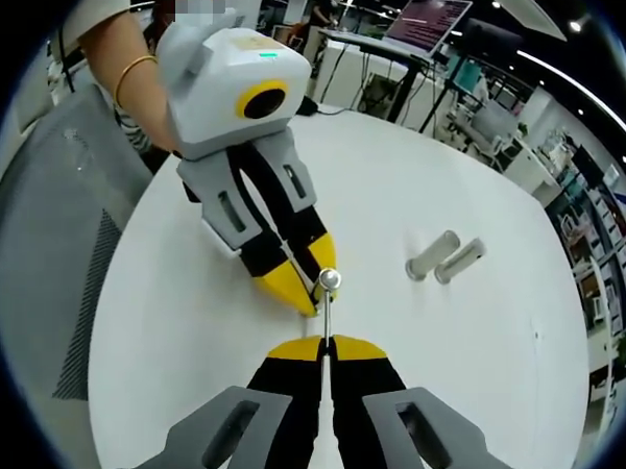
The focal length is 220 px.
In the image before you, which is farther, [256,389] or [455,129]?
[455,129]

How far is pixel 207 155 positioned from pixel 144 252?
0.126 metres

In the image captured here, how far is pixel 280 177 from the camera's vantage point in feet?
0.464

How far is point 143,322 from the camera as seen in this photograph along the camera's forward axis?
131 mm

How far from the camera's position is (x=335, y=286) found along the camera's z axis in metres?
0.122

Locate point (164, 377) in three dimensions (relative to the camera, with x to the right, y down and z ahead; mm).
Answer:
(-115, 107, 112)

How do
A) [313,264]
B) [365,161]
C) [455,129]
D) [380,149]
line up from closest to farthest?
1. [313,264]
2. [365,161]
3. [380,149]
4. [455,129]

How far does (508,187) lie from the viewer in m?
0.469

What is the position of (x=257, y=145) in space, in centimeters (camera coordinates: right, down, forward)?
(-3.7, -5.9, 13.4)

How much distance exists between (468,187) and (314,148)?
323 millimetres

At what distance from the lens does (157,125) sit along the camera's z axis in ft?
0.372

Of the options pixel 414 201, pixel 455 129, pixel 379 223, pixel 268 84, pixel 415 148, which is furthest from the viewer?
pixel 455 129

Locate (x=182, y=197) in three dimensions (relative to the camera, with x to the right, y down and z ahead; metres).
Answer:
(-0.142, -0.041, 0.208)

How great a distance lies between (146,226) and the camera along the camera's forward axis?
0.587 ft

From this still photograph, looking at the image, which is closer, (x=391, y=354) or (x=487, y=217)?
(x=391, y=354)

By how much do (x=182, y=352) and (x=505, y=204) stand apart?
0.647 meters

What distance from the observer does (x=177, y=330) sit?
13.7cm

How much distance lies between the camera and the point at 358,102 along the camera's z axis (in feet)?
5.637

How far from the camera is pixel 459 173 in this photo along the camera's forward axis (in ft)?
1.265

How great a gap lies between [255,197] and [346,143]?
18.7cm

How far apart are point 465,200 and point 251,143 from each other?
0.371 meters

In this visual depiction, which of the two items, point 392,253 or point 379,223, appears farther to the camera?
point 379,223

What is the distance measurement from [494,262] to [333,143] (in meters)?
0.317
